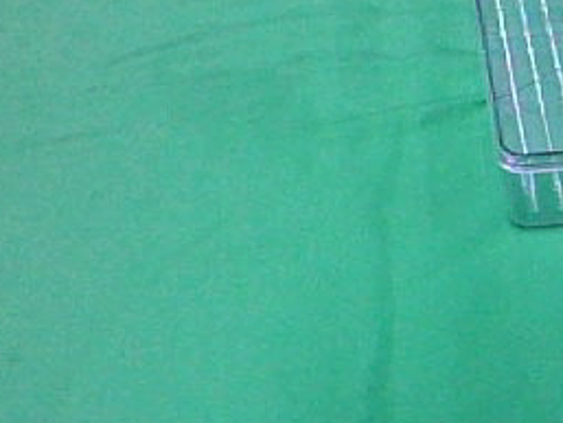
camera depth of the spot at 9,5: 56.9 centimeters
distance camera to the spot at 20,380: 42.8 centimeters
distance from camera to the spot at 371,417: 39.4 centimeters
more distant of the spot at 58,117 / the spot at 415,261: the spot at 58,117
